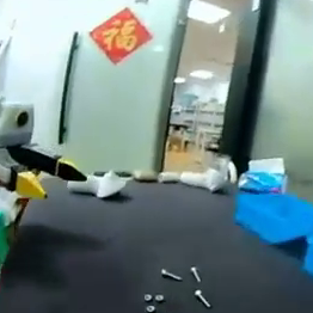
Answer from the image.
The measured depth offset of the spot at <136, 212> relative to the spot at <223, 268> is 17 centimeters.
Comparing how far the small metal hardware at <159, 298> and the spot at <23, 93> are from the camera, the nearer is the small metal hardware at <159, 298>.
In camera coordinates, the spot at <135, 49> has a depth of 170 centimeters.
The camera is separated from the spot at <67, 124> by 173 centimeters.
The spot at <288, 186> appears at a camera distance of 70 centimeters.
